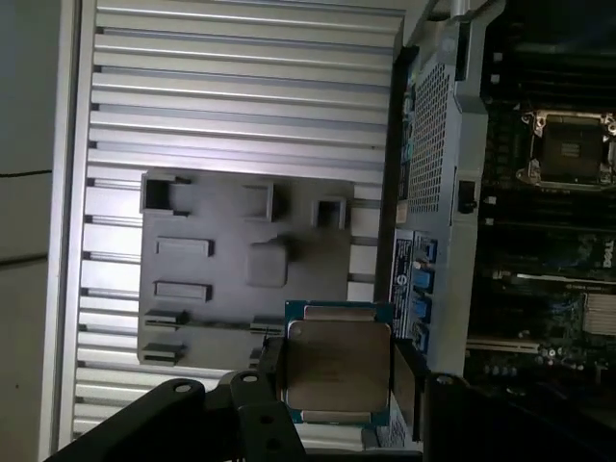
From the viewpoint of this photo, the cpu at (336, 361) is 6.2 in away.
The spot at (245, 432) appears at a camera distance of 3.4 in.
The spot at (362, 245) lies at roughly 15.8 in from the camera.
The camera sees the spot at (578, 65) at a depth of 14.5 in.
The distance between the lens and the spot at (143, 166) is 15.9 in.
The vector from the spot at (245, 432) to the cpu at (336, 361) has a length of 3.0 in.
Looking through the camera, the spot at (175, 374) is about 16.4 in away.
When the spot at (19, 90) and the spot at (257, 213) are compared by camera distance, the farther is the spot at (19, 90).
